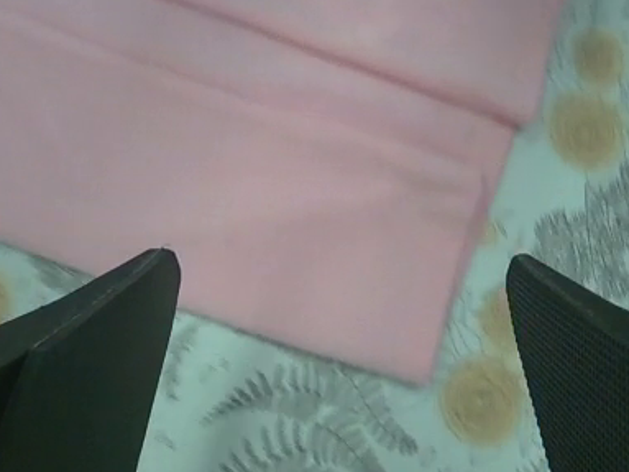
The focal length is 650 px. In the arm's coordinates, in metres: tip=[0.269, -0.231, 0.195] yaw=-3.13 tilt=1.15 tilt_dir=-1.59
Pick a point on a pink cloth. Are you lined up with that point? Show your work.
Pink cloth: at (123, 33)
Where the gripper would land, going straight down: (315, 317)
Offset right in the picture ≈ -0.099 m
Offset up in the picture ≈ 0.137 m
Picture right, in the arm's axes = (cos(yaw), sin(yaw)) = (cos(-3.13), sin(-3.13)) = (-1.000, -0.012)
Picture up, in the arm's axes = (-sin(yaw), cos(yaw)) = (0.012, -1.000)
Move = offset right × picture right + offset up × picture up = -0.099 × (-1.000, -0.012) + 0.137 × (0.012, -1.000) = (0.101, -0.136) m
New position = tip + move = (0.269, -0.231) + (0.101, -0.136) = (0.370, -0.367) m
Distance to move = √(0.101² + (-0.136)²) = 0.169 m
Lined up (within 0.02 m)? 0.169 ≥ 0.02, so no
